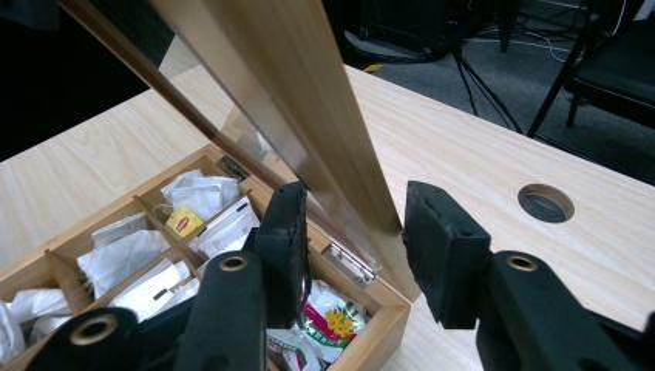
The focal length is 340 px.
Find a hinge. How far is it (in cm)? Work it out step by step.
Location: (340, 257)
Edges: (329, 249), (370, 282)
Apparent size = sqrt((370 - 329)^2 + (282 - 249)^2) = 53 px
Physical size: about 3.5 cm
Depth = focal length * physical size / apparent size = 340 * 3.5 / 53 = 22.5 cm
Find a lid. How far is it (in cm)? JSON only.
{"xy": [263, 44], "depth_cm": 4.8}
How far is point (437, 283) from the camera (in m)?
0.080
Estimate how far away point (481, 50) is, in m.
1.725
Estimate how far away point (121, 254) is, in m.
0.245
